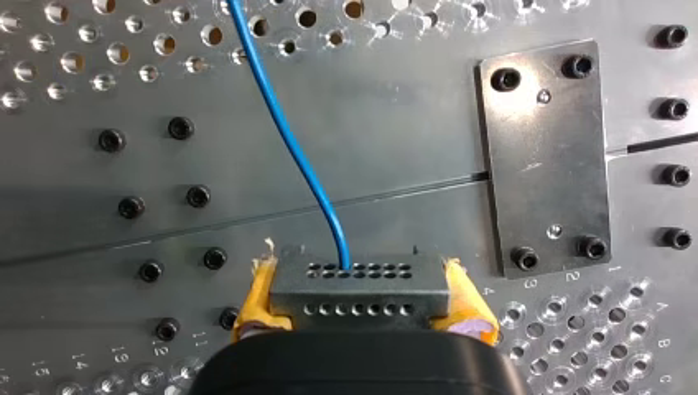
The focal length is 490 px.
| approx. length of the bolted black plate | 0.099 m |
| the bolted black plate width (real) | 0.051 m |
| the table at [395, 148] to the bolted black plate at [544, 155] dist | 0.065 m |
